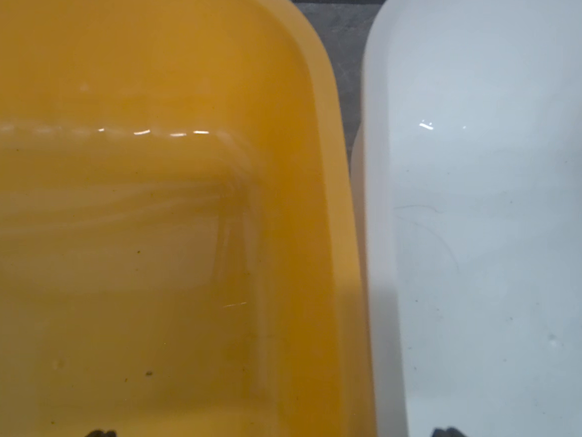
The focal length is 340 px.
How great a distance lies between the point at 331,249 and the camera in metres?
0.092

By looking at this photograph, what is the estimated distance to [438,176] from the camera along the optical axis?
0.181 meters

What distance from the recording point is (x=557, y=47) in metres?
0.157

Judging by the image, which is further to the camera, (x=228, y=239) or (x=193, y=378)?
(x=228, y=239)

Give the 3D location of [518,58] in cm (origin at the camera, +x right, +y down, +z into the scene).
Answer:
(9.8, -6.4, 16.0)

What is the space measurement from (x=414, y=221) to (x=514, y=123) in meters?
0.073

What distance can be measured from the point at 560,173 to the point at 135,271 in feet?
0.731

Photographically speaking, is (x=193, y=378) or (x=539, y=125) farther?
(x=539, y=125)

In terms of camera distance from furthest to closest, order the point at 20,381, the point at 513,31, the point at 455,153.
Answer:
1. the point at 455,153
2. the point at 513,31
3. the point at 20,381

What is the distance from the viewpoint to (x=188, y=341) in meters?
0.141

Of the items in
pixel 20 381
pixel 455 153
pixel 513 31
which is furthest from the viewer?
pixel 455 153

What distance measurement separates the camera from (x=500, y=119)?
18.4 cm

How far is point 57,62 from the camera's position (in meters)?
0.137

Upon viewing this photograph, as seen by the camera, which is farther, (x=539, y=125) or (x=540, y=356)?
(x=539, y=125)

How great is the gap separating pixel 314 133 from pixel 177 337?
0.323 feet

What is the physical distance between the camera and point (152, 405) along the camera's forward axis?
131mm

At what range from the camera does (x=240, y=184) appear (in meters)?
0.165

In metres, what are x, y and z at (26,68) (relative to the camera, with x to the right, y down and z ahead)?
(-0.109, -0.057, 0.138)

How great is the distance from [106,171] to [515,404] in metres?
0.215

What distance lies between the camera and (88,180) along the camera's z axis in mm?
157

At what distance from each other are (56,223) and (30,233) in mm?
12

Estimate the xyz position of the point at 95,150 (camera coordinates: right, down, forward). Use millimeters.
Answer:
(-95, -30, 161)

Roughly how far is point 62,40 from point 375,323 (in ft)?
0.484
